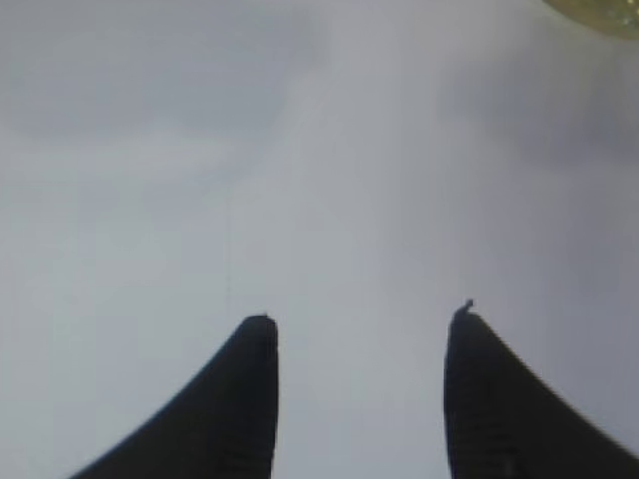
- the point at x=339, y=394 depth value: 283mm.
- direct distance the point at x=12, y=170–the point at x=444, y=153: 170mm.
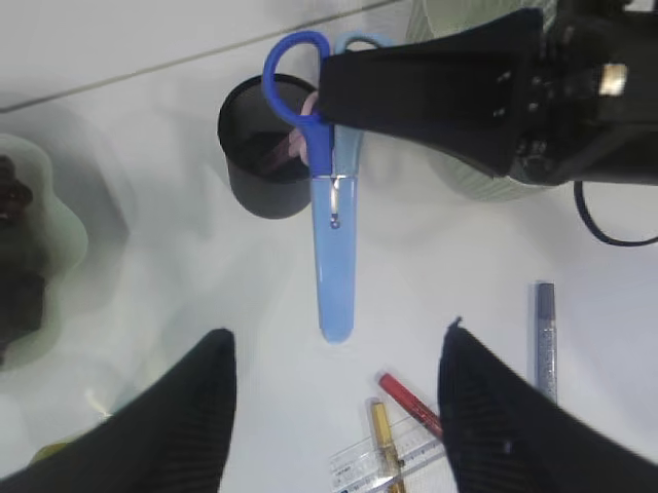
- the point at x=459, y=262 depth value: 462mm.
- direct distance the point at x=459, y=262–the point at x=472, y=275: 17mm.
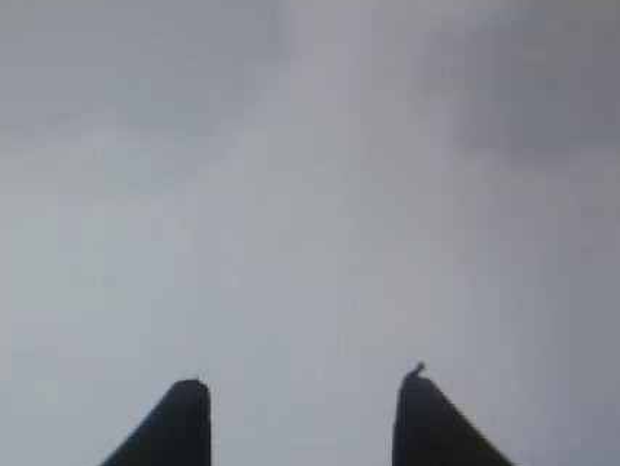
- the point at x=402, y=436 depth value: 110mm.
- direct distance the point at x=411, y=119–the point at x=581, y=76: 62mm.
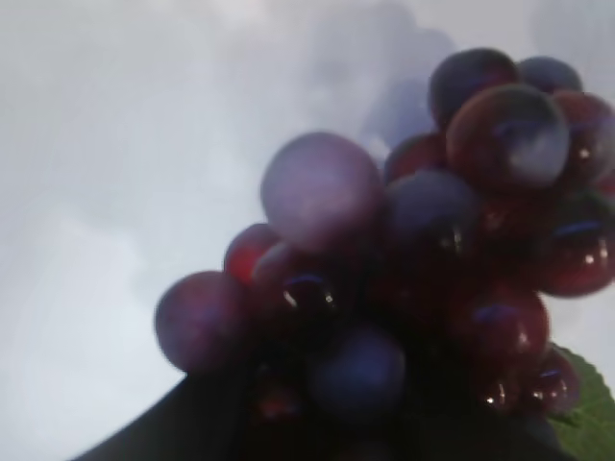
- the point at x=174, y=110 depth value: 182mm.
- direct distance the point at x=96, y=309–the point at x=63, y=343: 23mm.
